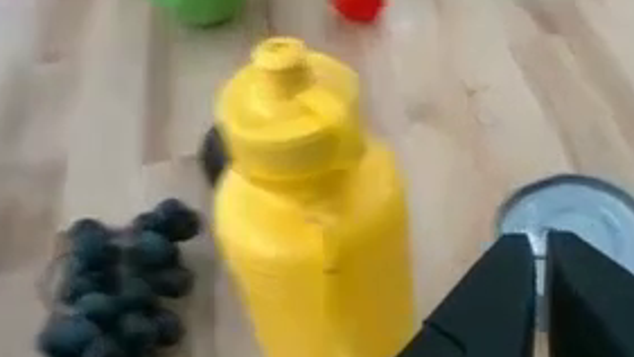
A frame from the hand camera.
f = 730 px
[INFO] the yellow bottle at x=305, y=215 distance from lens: 25.8 cm
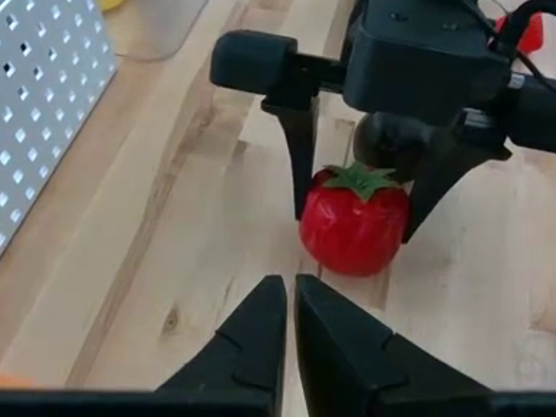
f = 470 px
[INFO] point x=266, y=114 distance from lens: 38.5 cm
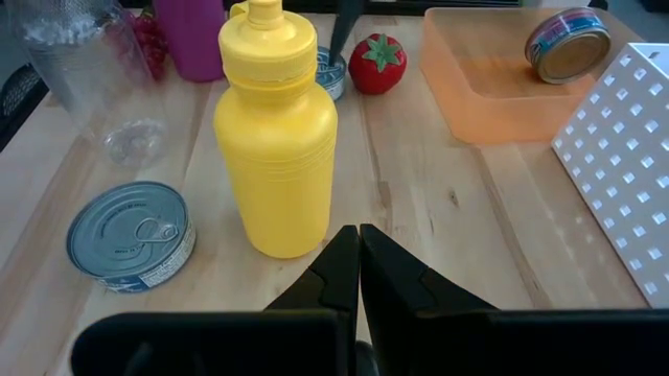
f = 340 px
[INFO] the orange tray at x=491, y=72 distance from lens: 46.2 cm
